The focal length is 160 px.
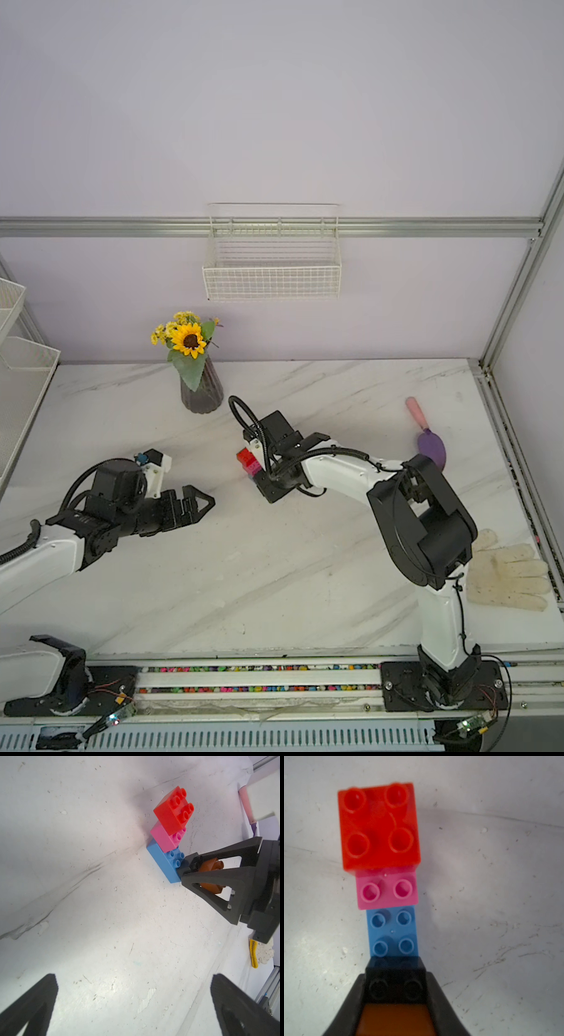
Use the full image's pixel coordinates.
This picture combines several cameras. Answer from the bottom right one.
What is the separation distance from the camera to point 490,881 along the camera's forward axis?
0.443 feet

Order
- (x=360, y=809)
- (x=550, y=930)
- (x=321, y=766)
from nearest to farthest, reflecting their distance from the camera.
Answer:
(x=360, y=809) < (x=321, y=766) < (x=550, y=930)

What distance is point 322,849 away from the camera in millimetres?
108

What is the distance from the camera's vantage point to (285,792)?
10.2 cm

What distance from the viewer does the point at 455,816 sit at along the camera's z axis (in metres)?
0.129

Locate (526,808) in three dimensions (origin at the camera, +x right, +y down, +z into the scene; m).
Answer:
(0.077, -0.064, 0.140)

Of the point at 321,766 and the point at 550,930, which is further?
the point at 550,930

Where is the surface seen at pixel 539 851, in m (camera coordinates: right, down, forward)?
(0.087, -0.033, 0.142)

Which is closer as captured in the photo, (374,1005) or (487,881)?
(374,1005)

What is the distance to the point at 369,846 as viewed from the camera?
2.73 inches

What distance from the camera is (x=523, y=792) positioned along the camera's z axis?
0.139 m

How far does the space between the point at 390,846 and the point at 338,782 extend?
0.089 metres

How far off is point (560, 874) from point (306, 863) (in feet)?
0.648

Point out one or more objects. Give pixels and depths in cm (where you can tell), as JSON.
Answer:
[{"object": "orange brick", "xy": [394, 1020]}, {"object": "blue brick", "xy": [391, 933], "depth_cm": 9.8}, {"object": "red brick", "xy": [380, 826], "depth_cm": 7.2}, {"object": "pink brick", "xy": [386, 890], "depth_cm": 8.8}, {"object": "black brick", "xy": [395, 969]}]

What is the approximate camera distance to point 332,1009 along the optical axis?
113mm

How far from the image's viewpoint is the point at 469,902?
13.2 centimetres

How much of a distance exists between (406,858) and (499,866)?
0.297 ft

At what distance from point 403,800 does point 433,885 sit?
0.065 m
